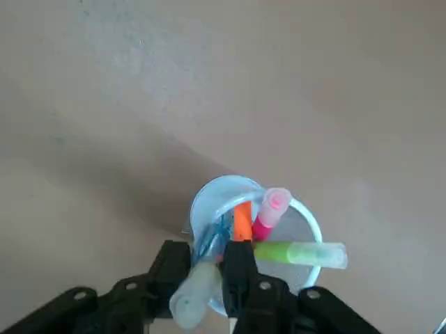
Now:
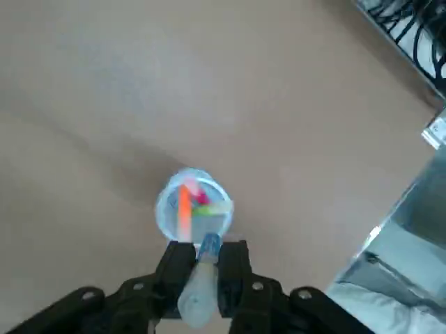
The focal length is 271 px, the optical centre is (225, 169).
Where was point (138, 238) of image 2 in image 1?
hidden
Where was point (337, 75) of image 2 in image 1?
out of view
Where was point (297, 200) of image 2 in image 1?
[380, 226]
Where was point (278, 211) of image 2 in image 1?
[352, 241]
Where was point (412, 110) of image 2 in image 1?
out of view
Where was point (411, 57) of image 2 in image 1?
out of view
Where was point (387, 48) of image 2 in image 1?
out of view
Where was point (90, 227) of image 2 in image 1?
[61, 264]
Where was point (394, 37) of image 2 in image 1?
out of view
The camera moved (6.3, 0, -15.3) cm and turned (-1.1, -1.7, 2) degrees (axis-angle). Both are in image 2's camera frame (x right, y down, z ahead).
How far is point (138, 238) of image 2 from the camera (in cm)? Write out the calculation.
Same point in image 1: hidden, so can't triangulate
Estimated depth ~ 41.4 cm
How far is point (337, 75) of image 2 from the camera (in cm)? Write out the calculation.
Same point in image 1: out of view, so can't triangulate
Estimated depth ~ 42.3 cm
